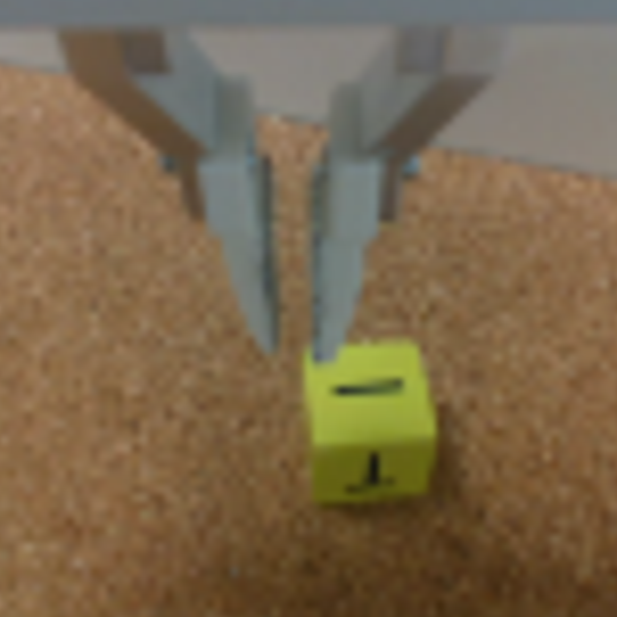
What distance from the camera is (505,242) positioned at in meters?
0.317

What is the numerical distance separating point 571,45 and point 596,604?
0.201 m

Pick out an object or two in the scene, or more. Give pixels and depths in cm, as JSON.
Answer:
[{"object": "cork worktop", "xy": [86, 473], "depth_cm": 26.1}, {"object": "yellow block", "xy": [374, 423], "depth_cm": 23.1}]

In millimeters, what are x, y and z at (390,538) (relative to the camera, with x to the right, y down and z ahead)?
(23, 66, 246)

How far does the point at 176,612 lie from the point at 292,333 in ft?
0.324

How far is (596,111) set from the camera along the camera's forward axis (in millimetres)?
331

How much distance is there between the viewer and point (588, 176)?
13.31 inches

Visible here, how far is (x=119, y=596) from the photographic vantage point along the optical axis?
0.237 metres

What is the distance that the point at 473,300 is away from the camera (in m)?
0.301

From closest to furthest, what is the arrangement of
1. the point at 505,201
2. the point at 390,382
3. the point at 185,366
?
1. the point at 390,382
2. the point at 185,366
3. the point at 505,201

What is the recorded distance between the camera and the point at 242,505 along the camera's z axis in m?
0.253

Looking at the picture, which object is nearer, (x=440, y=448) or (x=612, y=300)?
(x=440, y=448)

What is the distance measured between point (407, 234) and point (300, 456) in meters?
0.100

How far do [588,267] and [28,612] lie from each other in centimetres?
21.3

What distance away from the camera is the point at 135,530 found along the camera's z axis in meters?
0.249

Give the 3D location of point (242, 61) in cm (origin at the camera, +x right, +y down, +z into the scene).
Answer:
(-2.7, -10.2, 35.6)

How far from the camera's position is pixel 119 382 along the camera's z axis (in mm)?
280

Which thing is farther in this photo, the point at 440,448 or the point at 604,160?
the point at 604,160
